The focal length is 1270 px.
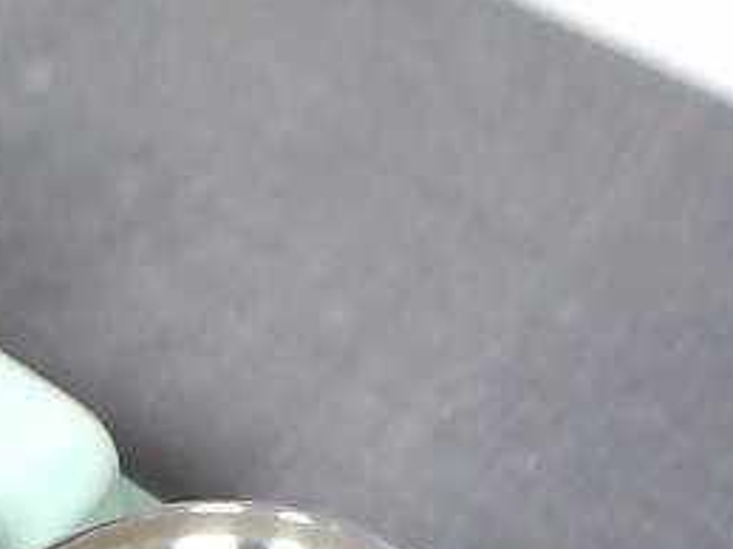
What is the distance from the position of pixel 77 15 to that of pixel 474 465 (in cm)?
31.4

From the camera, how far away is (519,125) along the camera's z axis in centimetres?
63.5

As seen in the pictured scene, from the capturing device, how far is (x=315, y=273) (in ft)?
1.830

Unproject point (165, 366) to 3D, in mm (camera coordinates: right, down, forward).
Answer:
(-82, 37, 514)

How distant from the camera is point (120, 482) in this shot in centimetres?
38.5

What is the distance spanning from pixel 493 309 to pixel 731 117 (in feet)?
0.595

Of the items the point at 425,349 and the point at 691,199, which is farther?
the point at 691,199

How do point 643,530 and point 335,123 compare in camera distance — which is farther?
point 335,123

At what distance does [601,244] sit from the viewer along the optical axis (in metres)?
0.591

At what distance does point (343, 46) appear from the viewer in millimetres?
657

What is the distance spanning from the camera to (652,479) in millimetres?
510

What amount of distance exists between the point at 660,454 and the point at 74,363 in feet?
0.779

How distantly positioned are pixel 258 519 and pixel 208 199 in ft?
0.957

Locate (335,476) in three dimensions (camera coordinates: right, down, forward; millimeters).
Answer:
(-12, 78, 490)

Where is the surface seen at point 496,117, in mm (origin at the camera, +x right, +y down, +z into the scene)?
(62, -75, 637)

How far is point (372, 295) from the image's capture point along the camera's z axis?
55.4cm

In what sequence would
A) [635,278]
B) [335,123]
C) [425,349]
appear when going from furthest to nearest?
[335,123], [635,278], [425,349]

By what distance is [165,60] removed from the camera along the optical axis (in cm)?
63.5

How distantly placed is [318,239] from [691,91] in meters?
0.217

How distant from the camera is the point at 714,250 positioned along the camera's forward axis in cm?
59.7

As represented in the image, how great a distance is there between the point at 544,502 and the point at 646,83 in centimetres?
25.9

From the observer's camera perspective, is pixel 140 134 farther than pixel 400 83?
No

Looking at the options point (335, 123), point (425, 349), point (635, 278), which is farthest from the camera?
point (335, 123)
